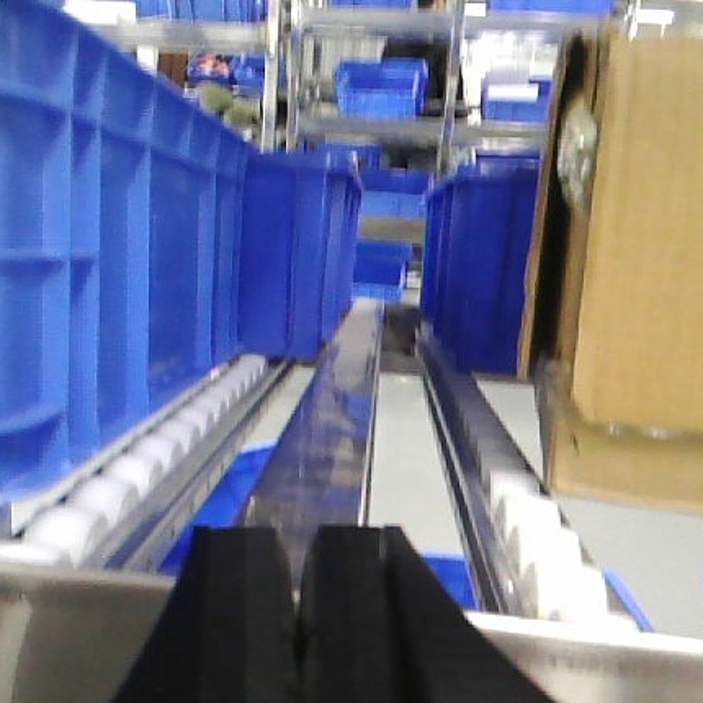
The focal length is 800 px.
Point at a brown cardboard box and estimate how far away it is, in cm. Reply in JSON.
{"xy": [680, 246], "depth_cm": 31.6}
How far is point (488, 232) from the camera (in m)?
0.648
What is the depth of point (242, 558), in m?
0.105
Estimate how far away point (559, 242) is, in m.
0.382
